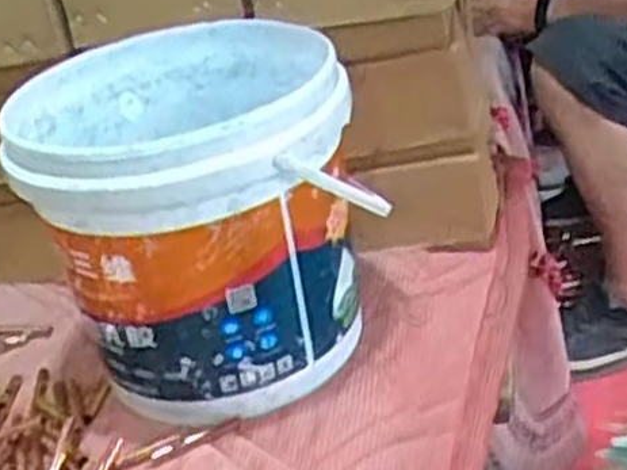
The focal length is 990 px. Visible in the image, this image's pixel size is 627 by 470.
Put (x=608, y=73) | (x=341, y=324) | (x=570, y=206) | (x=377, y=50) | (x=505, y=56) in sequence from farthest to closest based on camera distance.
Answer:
(x=570, y=206)
(x=505, y=56)
(x=608, y=73)
(x=377, y=50)
(x=341, y=324)

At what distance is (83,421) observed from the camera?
25.38 inches

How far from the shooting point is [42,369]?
69.9 cm

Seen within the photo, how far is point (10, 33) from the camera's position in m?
0.719

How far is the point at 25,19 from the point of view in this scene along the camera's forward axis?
2.341 feet

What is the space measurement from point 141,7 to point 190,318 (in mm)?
231

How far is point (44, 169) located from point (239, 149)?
0.106 metres

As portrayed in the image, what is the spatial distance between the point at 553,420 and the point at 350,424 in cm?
56.0

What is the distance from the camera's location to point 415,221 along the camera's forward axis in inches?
29.77

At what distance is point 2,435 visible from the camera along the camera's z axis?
0.640 meters

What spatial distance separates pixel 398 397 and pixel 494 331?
0.146 meters

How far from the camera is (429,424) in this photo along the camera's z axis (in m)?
0.652

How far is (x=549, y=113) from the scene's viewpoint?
116.1cm

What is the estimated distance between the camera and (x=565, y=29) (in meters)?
1.162

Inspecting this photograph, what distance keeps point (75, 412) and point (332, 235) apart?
0.203 metres

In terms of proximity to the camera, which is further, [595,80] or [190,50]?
[595,80]

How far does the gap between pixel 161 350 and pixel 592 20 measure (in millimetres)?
765

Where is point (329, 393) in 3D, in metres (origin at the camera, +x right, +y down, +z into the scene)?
(0.010, 0.100, 0.629)

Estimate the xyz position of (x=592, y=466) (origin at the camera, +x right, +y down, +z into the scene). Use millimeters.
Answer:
(340, 283, 1206)

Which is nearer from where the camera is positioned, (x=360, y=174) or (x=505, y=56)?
(x=360, y=174)

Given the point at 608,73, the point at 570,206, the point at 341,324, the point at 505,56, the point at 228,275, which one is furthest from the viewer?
the point at 570,206

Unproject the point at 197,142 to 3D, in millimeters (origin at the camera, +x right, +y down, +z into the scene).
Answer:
(-61, -49, 524)

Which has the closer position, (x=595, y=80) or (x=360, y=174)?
(x=360, y=174)
